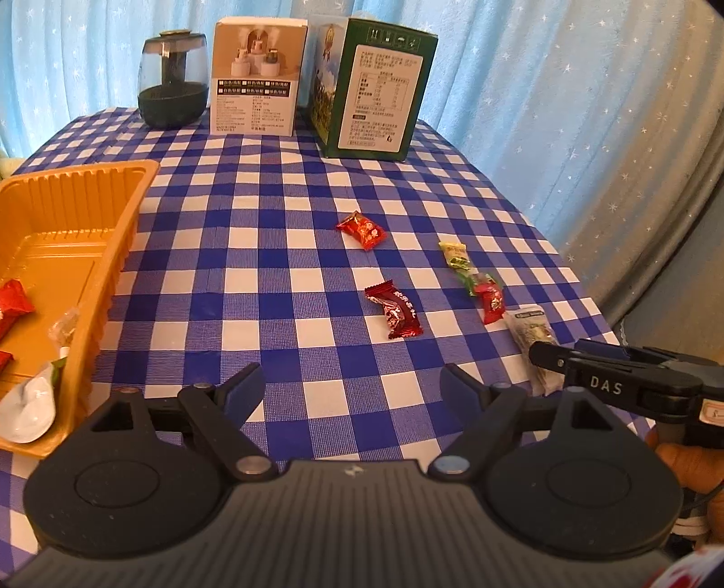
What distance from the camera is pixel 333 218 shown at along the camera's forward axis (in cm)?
35.6

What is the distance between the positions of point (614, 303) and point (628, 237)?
28.3 centimetres

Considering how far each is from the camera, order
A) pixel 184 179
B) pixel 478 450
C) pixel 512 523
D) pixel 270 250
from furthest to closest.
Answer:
pixel 184 179, pixel 270 250, pixel 478 450, pixel 512 523

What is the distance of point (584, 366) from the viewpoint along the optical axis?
0.166 m

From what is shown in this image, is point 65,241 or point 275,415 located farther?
point 65,241

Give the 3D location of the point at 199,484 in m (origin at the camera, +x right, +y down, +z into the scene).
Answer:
(-0.029, 0.037, 0.051)

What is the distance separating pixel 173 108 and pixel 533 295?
0.581 m

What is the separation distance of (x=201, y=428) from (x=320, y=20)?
57.3 cm

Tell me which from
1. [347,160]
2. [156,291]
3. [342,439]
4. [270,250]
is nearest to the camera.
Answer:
[342,439]

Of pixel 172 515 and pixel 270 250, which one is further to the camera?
pixel 270 250

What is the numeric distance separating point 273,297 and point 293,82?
34.8 cm

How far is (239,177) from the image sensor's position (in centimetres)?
37.7

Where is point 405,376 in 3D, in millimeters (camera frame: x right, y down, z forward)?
(39, 67, 244)

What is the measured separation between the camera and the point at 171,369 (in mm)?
208

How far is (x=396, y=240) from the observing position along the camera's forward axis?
35.3cm

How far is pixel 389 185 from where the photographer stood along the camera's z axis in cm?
41.9

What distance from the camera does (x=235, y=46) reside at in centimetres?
37.1

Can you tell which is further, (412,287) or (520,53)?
(520,53)

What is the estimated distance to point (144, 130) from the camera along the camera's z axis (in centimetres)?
45.0

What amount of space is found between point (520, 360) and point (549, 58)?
29.17 inches

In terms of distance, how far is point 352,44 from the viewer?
337 mm

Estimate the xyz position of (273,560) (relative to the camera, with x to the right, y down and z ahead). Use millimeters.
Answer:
(-12, 41, 37)

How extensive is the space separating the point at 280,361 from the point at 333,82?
0.353m
